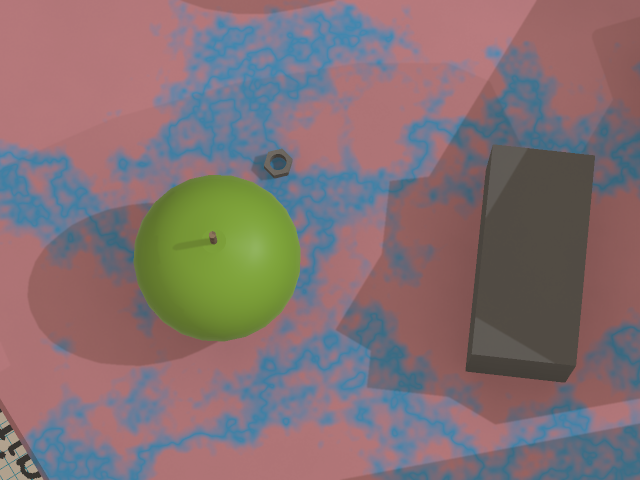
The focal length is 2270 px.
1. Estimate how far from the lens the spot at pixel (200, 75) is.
87.4 centimetres
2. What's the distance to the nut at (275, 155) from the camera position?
86.4 centimetres
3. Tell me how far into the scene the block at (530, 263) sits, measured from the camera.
81.8 centimetres
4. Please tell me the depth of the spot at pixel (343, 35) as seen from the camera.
87.8 centimetres
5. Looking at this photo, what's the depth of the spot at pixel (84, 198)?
86.4 centimetres
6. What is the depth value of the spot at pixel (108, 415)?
84.5 centimetres
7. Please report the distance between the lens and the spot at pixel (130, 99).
87.2 centimetres
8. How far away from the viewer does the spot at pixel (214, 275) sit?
80.1 centimetres
